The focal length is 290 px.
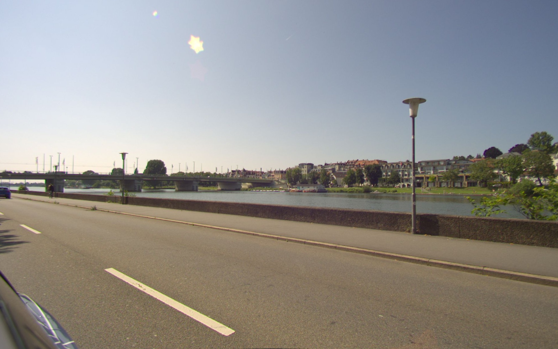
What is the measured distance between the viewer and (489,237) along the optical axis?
7.51m

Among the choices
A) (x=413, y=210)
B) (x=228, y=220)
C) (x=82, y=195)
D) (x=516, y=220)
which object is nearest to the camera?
(x=516, y=220)

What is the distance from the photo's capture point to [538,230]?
687cm

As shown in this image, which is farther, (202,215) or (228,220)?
(202,215)

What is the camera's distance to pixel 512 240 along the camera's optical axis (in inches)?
282

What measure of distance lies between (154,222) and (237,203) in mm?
3844

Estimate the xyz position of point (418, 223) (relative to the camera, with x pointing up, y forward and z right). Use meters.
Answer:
(-1.44, 8.57, 4.26)

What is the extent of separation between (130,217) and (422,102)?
13.7m

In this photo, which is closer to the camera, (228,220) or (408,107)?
(408,107)

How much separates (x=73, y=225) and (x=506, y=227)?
45.9ft

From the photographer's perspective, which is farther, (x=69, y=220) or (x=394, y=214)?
(x=69, y=220)

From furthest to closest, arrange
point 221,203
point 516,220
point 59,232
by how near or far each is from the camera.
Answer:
point 221,203 > point 59,232 > point 516,220

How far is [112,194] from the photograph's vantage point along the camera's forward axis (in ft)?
88.9

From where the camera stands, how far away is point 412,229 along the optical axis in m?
8.67

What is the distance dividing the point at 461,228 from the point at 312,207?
16.6 ft

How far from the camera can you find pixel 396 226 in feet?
29.6

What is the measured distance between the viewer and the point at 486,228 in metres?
7.56

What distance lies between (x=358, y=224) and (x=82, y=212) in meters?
16.7

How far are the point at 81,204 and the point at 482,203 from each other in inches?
1123

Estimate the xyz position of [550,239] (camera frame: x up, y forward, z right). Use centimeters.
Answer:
(-149, 674, 641)

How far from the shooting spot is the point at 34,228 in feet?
32.8

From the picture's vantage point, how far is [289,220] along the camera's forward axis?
1180 centimetres

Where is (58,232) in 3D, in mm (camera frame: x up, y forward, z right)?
(-1790, 8998, -6699)
